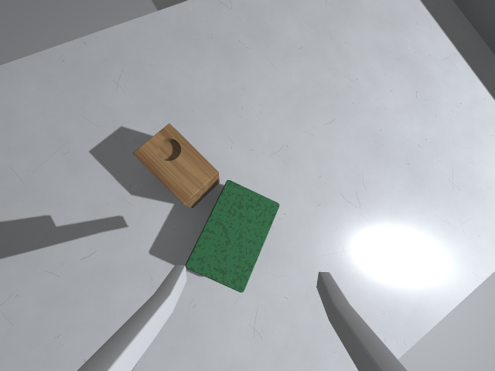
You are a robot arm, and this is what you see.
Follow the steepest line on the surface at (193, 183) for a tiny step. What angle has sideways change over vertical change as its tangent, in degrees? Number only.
90
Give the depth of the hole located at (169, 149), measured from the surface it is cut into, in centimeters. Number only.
0.7
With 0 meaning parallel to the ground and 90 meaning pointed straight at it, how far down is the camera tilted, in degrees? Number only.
78
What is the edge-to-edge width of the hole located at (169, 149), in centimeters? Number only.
2.1
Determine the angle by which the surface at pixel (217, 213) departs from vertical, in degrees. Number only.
90
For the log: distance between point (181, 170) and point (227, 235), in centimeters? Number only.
7.3
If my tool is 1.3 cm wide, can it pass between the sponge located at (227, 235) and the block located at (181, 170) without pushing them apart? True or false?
False
